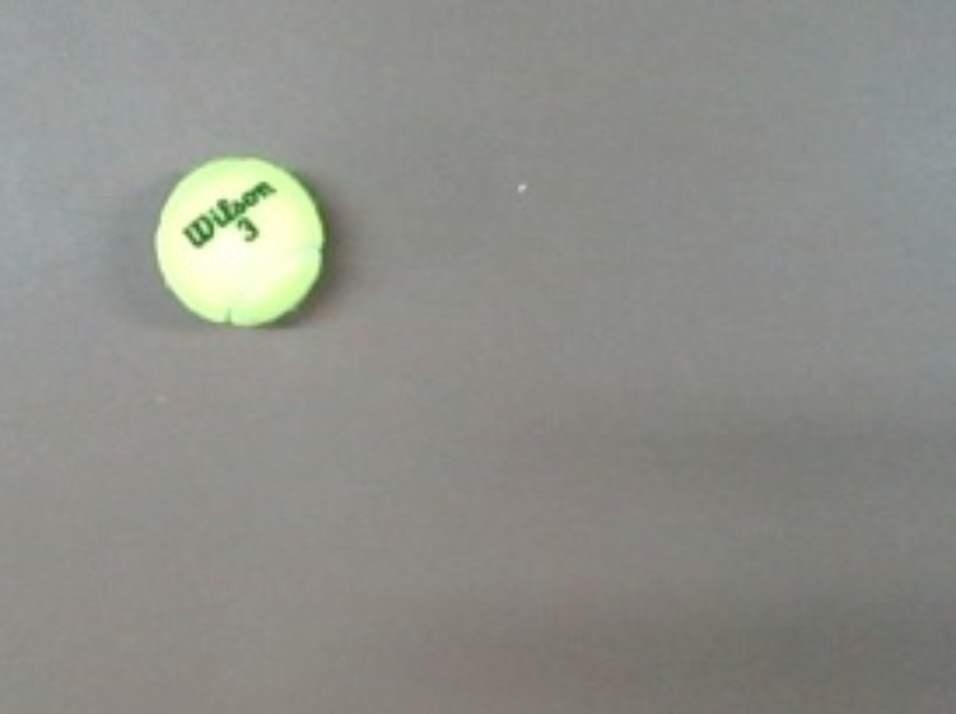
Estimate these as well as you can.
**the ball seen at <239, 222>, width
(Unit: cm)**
6.8

